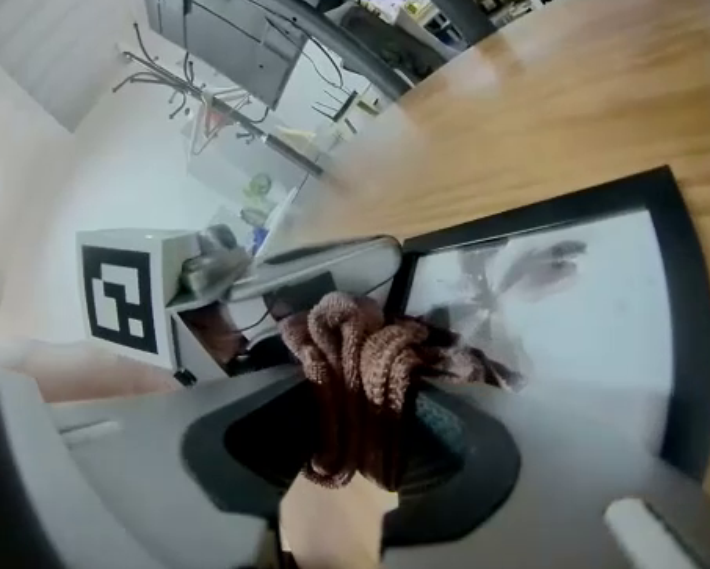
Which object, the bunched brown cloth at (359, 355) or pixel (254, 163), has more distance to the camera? Pixel (254, 163)
